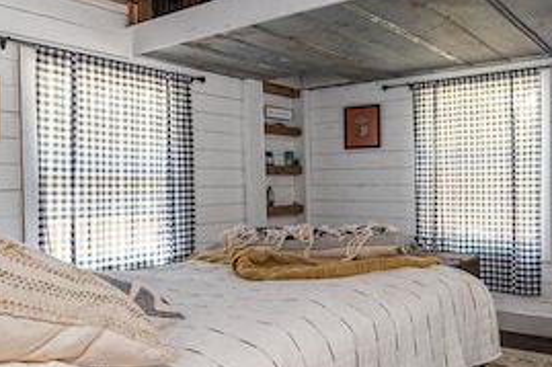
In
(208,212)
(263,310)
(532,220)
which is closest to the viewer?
(263,310)

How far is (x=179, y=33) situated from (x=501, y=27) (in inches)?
80.1

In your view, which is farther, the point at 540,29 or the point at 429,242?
the point at 429,242

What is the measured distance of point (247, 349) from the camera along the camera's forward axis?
1510mm

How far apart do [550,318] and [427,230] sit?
1.20 metres

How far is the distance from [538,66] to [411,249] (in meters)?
1.87

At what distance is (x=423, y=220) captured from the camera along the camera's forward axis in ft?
14.1

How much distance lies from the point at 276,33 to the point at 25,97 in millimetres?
1487

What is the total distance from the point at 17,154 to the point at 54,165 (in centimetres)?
19

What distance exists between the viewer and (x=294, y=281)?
2357 millimetres

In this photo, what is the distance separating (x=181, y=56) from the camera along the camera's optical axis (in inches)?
155

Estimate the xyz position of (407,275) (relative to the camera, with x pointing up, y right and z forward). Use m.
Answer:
(-0.43, 0.62, 2.33)

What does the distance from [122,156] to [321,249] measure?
1699 mm

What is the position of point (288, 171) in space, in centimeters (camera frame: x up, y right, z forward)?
(12, 18, 508)

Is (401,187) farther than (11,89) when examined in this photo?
Yes

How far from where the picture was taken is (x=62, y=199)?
11.7 feet

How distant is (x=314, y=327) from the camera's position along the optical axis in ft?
5.57

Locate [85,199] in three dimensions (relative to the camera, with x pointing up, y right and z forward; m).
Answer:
(-0.11, -1.13, 3.65)

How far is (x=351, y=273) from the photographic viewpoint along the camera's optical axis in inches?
95.1

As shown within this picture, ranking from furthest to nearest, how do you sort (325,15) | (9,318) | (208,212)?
(208,212)
(325,15)
(9,318)

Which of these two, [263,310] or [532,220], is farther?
[532,220]

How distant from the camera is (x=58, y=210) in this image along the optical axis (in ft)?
11.6

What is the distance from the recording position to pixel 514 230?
371 cm
